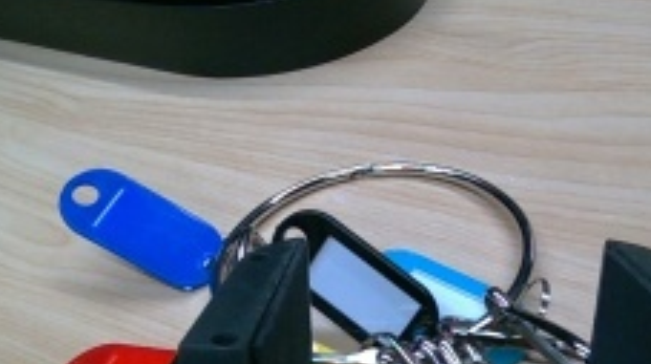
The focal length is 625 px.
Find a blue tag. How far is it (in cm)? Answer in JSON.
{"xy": [138, 227], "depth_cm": 16.8}
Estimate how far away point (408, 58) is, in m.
0.251
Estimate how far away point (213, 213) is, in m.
0.197
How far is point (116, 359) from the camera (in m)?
0.154
